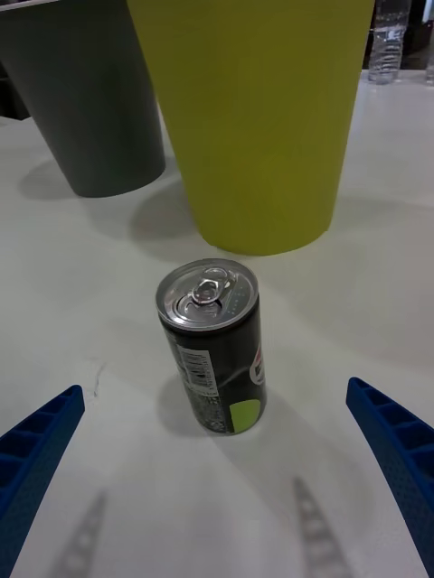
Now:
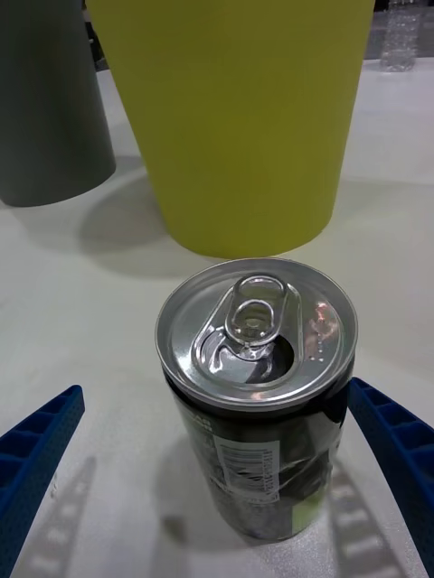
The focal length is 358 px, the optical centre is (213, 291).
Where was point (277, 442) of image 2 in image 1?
[207, 351]
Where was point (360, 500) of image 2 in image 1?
[285, 420]
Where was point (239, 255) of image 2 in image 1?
[247, 252]
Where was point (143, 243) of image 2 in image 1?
[177, 236]
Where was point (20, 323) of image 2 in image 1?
[82, 287]
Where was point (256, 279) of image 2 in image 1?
[213, 269]
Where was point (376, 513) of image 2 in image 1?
[292, 428]
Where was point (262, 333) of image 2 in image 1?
[209, 297]
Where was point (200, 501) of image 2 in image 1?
[184, 408]
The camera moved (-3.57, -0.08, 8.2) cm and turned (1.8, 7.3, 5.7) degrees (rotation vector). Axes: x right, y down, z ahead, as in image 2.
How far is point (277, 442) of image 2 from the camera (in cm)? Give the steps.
In image 1: (207, 351)
Lens distortion: small
Corrected for the turn = (207, 351) rotated by (-1.8, -7.3, -5.7) degrees = (168, 366)
Parallax in x = 168 - 277 = -109 px
Pixels from centre = 168 - 213 = -45 px
Depth = (focal length * move right - pixels from centre * move ahead) / parallax = (358 * (-3.57) - (-45) * 8.2) / (-109) = (-1278.06 - (-369)) / (-109) = -909.06 / (-109) = 8.3 cm
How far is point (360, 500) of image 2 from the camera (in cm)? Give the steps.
In image 1: (285, 420)
Lens distortion: too large to triangulate
Depth ≈ 14.5 cm
